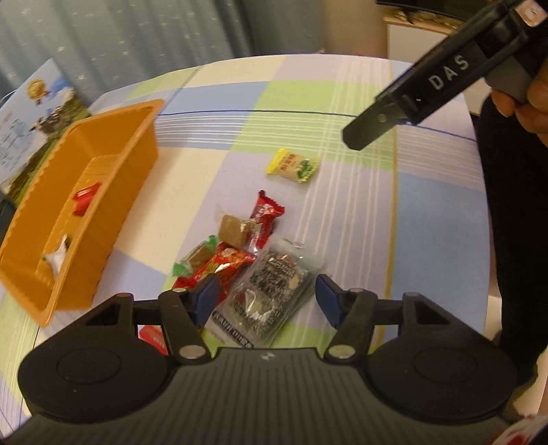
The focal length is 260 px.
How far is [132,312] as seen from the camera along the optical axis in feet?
0.25

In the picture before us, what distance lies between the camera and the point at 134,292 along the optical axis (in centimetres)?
20.2

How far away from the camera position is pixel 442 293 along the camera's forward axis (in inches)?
5.60

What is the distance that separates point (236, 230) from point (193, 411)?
0.15 metres

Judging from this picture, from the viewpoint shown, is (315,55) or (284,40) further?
(284,40)

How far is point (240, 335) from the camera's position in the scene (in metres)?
0.14

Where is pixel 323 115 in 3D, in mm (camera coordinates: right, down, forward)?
(63, -113, 264)

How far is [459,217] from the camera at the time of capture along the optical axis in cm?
16.6

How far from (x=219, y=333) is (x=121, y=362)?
0.11 meters

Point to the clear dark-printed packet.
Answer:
(270,301)

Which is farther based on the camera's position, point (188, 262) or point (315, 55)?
point (315, 55)

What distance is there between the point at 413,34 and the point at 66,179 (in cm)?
142.4

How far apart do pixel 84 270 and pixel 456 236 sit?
1.045 ft

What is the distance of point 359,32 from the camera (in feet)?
3.46

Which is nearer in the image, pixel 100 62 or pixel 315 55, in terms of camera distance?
pixel 315 55

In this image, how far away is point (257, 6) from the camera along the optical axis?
0.95 m

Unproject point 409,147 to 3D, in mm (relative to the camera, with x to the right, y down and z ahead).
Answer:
(138, -68, 214)

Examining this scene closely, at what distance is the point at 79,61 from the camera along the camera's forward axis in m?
0.50
